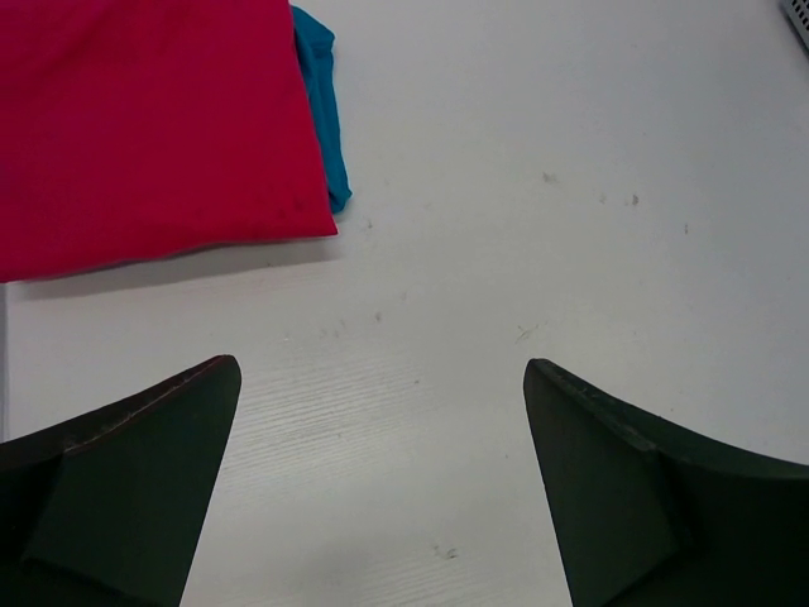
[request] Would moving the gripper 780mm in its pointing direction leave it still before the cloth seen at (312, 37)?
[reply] no
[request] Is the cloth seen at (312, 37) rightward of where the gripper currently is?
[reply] no
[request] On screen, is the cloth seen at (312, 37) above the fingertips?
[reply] yes
